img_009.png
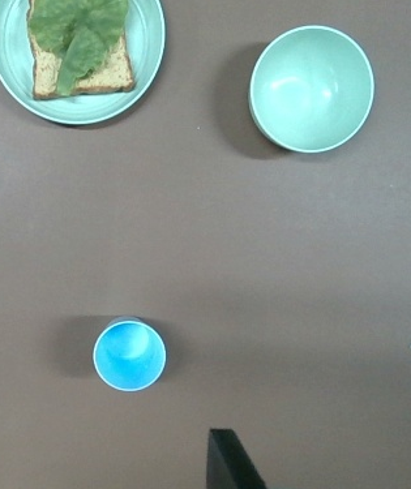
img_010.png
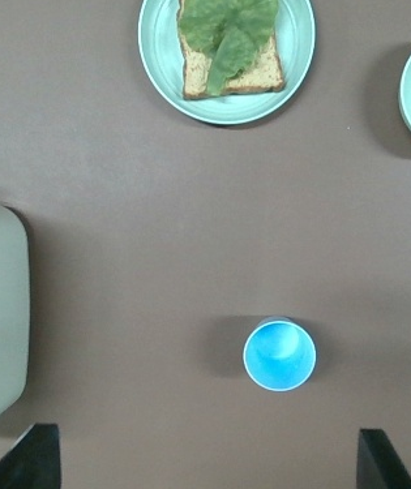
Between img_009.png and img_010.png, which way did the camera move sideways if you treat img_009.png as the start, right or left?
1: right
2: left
2: left
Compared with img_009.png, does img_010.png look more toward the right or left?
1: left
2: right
1: left
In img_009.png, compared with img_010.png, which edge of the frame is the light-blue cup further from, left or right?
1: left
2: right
2: right
